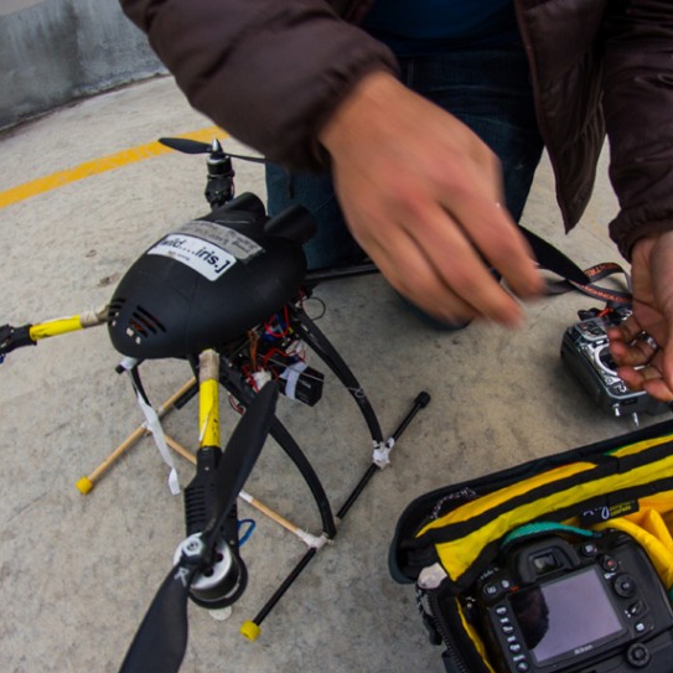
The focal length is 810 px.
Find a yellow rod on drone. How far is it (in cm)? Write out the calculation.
Location: (208, 399)
Edge pixels: (208, 350), (208, 446)
Size in the image = 446 - 350 = 96 px
Actual size: about 7.1 cm
Distance from the camera = focal length * actual size / size in the image = 810 * 7.1 / 96 = 59.9 cm
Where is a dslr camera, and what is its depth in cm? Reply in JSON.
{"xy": [583, 635], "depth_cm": 57.0}
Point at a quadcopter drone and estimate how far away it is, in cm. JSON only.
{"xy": [224, 347], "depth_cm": 65.0}
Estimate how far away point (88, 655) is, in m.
0.748
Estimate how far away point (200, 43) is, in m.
0.443
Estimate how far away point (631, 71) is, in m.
0.622
